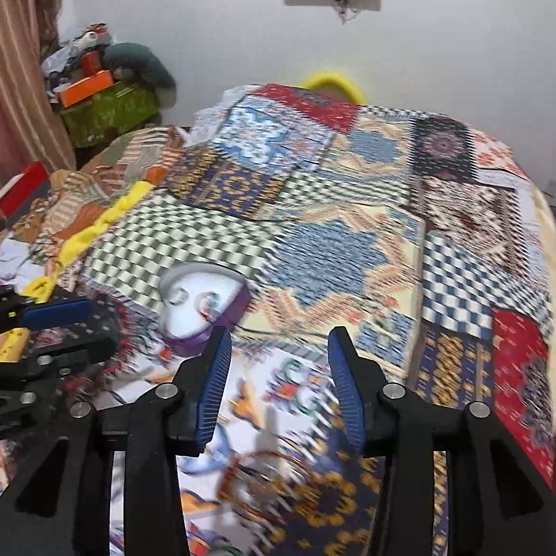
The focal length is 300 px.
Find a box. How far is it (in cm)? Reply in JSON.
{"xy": [237, 303], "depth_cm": 27.9}
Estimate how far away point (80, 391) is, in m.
0.234
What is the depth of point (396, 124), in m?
0.625
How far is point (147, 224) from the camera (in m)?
0.397
